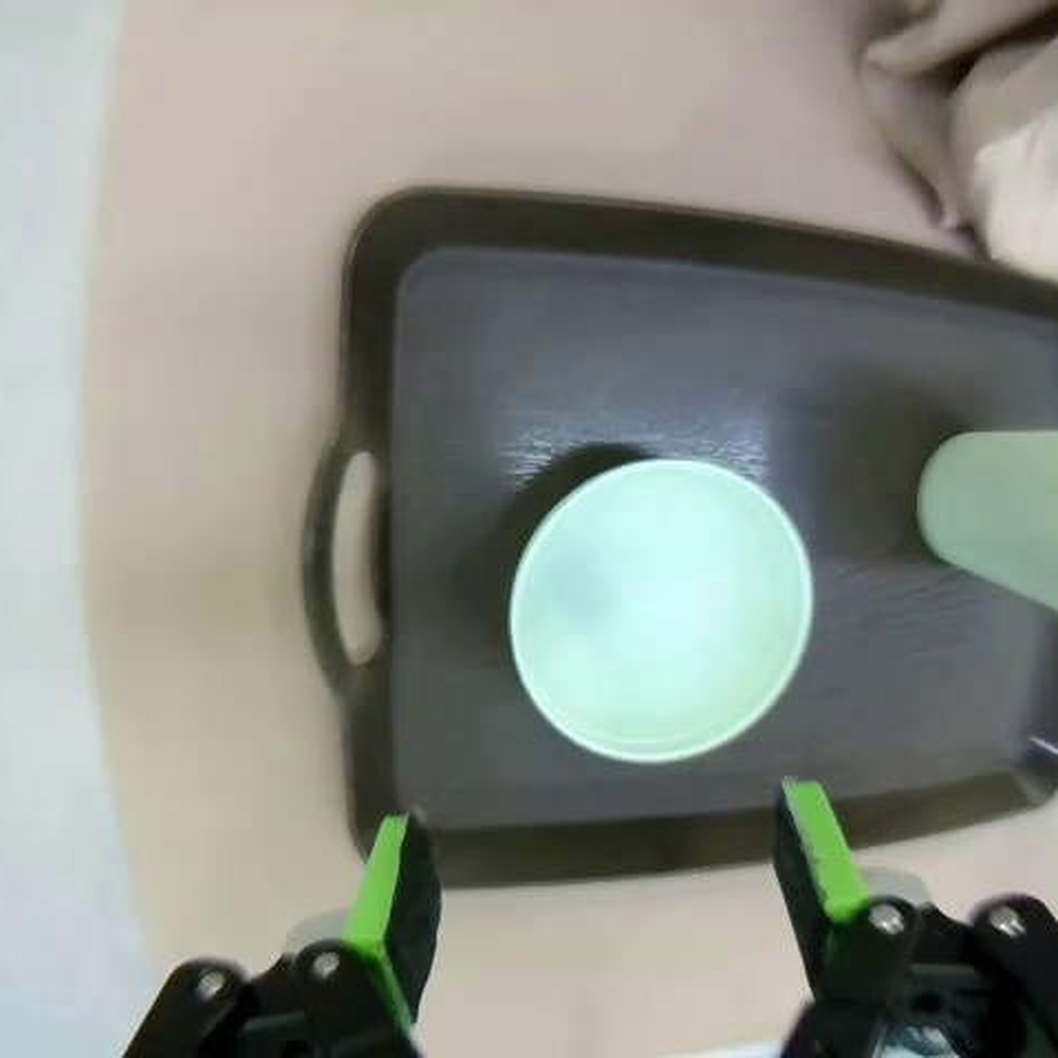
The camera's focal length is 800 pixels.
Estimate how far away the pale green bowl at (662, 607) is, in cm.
32.4
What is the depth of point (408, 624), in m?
0.325
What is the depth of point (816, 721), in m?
0.394
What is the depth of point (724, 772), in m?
0.383
